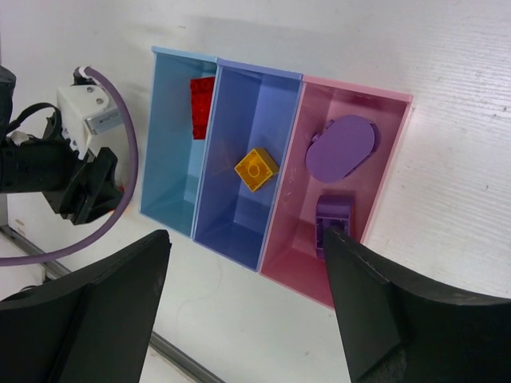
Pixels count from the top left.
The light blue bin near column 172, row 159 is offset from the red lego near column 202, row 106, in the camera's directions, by 4 centimetres to the left, 5 centimetres down and 2 centimetres forward.
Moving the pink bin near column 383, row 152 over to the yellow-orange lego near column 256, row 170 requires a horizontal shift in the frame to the left.
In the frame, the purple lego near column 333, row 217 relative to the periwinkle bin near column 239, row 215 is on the right.
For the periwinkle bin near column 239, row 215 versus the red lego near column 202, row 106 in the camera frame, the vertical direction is down.
